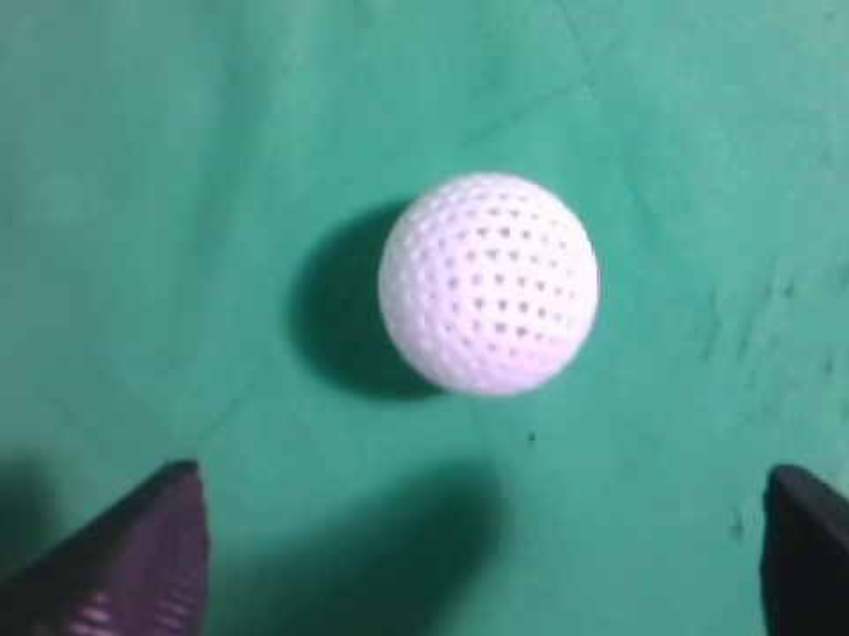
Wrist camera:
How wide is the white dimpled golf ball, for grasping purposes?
1.6 inches.

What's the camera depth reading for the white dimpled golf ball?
5.6 inches.

